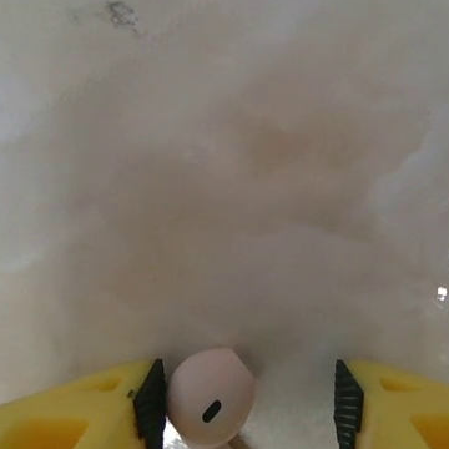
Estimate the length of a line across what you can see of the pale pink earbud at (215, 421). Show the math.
Physical size ≈ 1.3 cm
Edges: (174, 424), (246, 419)
Size in the image = sqrt((246 - 174)^2 + (424 - 419)^2) = 72 px
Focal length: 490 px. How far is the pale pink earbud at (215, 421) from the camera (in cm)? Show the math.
Distance = focal length * physical size / size in the image = 490 * 1.3 / 72 = 8.8 cm
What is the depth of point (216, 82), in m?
0.082
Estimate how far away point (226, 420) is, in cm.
8.5
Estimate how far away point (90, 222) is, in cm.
8.8
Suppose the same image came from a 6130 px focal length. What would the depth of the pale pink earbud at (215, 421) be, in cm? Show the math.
Distance = focal length * physical size / size in the image = 6130 * 1.3 / 72 = 110.7 cm
